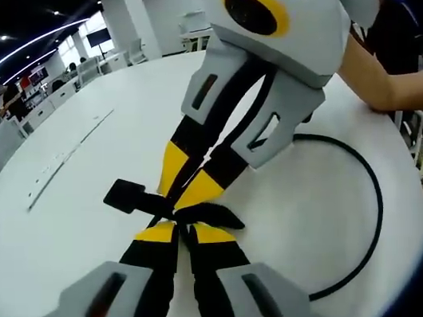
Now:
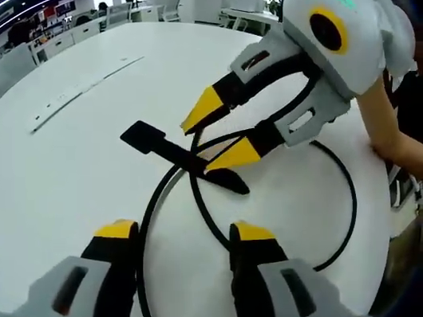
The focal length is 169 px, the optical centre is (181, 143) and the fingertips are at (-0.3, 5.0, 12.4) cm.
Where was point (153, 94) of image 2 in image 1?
[128, 146]
